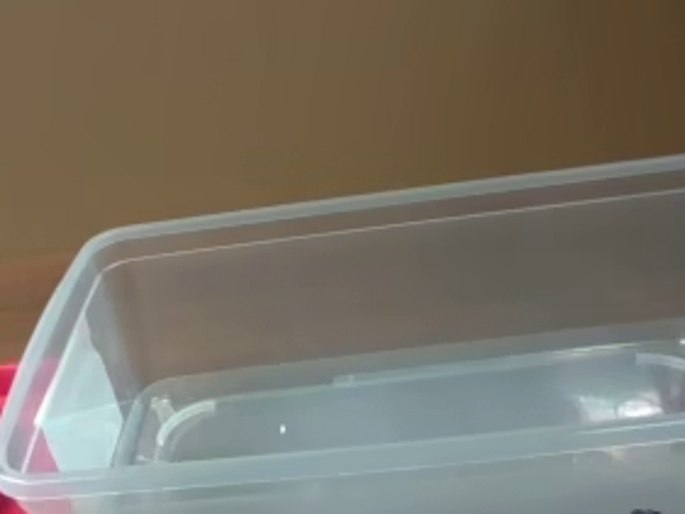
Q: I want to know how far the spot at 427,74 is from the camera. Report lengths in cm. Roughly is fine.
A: 59 centimetres from the camera.
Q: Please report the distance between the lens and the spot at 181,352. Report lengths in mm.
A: Estimated at 407 millimetres.
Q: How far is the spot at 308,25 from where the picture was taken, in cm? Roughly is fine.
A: I'd estimate 56 centimetres.
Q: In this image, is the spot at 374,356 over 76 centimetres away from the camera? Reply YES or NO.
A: NO
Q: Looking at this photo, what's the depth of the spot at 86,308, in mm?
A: Around 336 millimetres.
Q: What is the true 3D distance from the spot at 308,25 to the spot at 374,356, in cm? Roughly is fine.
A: Best guess: 26 centimetres.
